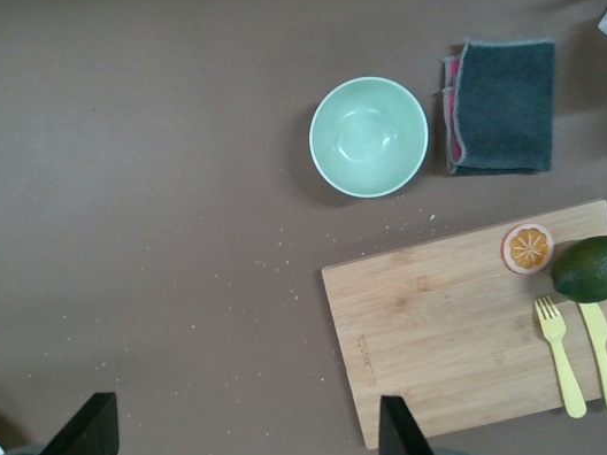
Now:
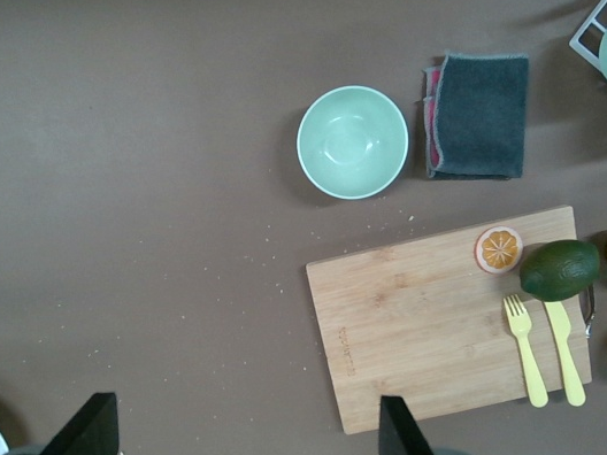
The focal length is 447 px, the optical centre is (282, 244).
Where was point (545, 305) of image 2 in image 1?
[580, 307]
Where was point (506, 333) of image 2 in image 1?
[538, 338]
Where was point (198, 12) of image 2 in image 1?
[203, 7]
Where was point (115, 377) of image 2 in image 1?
[123, 391]
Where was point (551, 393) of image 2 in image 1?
[589, 403]
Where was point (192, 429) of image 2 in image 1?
[205, 445]
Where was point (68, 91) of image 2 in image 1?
[70, 93]
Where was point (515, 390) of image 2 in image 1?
[550, 399]
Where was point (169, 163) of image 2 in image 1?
[176, 165]
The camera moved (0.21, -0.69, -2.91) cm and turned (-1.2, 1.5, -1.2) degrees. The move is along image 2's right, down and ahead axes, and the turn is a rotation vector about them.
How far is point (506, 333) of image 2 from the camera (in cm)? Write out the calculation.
Same point in image 1: (538, 338)
Lens distortion: small
Without the rotation = (538, 338) rotated by (1.2, -1.5, 1.2) degrees = (520, 332)
Shift in x = 520 - 506 = 14 px
Pixels from centre = 520 - 282 = 238 px
Depth = (focal length × move right - pixels from centre × move ahead) / shift = (447 × 0.21 - 238 × (-2.91)) / 14 = (93.87 - (-692.58)) / 14 = 786.45 / 14 = 56.2 cm
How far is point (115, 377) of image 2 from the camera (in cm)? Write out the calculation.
Same point in image 1: (123, 391)
Lens distortion: small
Without the rotation = (123, 391) rotated by (1.2, -1.5, 1.2) degrees = (108, 379)
Shift in x = 108 - 115 = -7 px, too small to triangulate
Depth by eye ≈ 59.2 cm
